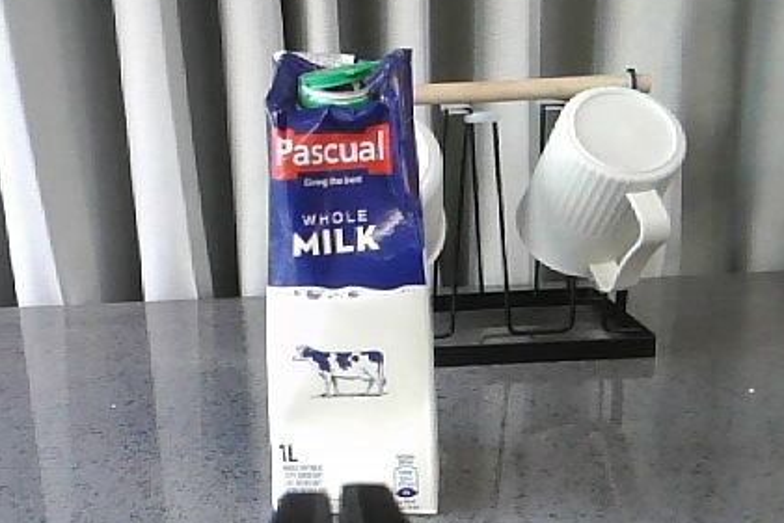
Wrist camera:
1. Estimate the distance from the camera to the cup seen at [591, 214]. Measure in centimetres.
54.4 cm.
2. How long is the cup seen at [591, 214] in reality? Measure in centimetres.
11.7 cm.
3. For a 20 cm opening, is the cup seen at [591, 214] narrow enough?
Yes.
